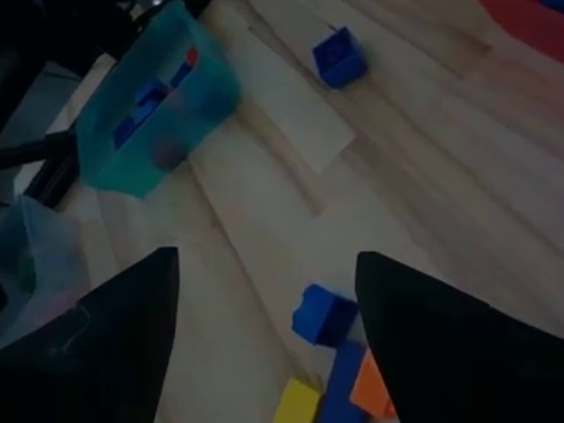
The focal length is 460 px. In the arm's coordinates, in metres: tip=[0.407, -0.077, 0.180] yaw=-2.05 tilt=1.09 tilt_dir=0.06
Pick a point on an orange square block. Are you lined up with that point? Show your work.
Orange square block: pixel (371, 398)
Where the gripper would land, going straight down: (513, 356)
Error right in the picture ≈ -0.063 m
Error up in the picture ≈ -0.017 m
Picture right, in the arm's axes = (cos(yaw), sin(yaw)) = (cos(-2.05), sin(-2.05)) = (-0.461, -0.887)
Picture up, in the arm's axes = (-sin(yaw), cos(yaw)) = (0.887, -0.461)
Move = error right × picture right + error up × picture up = -0.063 × (-0.461, -0.887) + (-0.017) × (0.887, -0.461) = (0.014, 0.064) m
New position = tip + move = (0.407, -0.077) + (0.014, 0.064) = (0.421, -0.013) m
Length of the move = √(0.014² + 0.064²) = 0.066 m
Lined up (within 0.02 m)? 0.066 ≥ 0.02, so no
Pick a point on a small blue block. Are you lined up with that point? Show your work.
Small blue block: pixel (339, 55)
Where the gripper would land, going straight down: (513, 356)
Error right in the picture ≈ -0.053 m
Error up in the picture ≈ 0.219 m
Picture right, in the arm's axes = (cos(yaw), sin(yaw)) = (cos(-2.05), sin(-2.05)) = (-0.461, -0.887)
Picture up, in the arm's axes = (-sin(yaw), cos(yaw)) = (0.887, -0.461)
Move = error right × picture right + error up × picture up = -0.053 × (-0.461, -0.887) + 0.219 × (0.887, -0.461) = (0.219, -0.054) m
New position = tip + move = (0.407, -0.077) + (0.219, -0.054) = (0.626, -0.131) m
Length of the move = √(0.219² + (-0.054)²) = 0.226 m
Lined up (within 0.02 m)? 0.226 ≥ 0.02, so no
